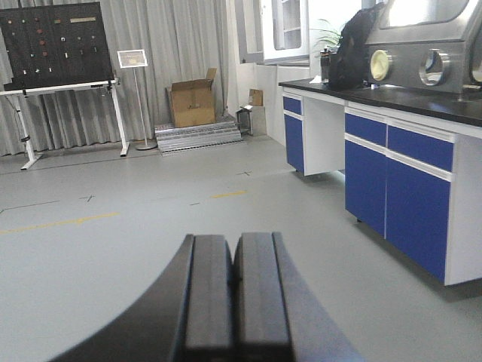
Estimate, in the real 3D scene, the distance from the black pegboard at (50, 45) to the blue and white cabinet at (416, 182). I'd say 366 centimeters.
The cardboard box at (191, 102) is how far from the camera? Roughly 432 centimeters from the viewpoint.
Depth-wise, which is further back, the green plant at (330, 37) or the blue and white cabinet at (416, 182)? The green plant is the more distant one.
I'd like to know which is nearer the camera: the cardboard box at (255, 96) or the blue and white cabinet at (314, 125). It looks like the blue and white cabinet is nearer.
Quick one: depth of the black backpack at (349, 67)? Around 205 centimeters.
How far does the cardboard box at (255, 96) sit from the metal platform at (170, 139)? Best guess: 116 centimeters.
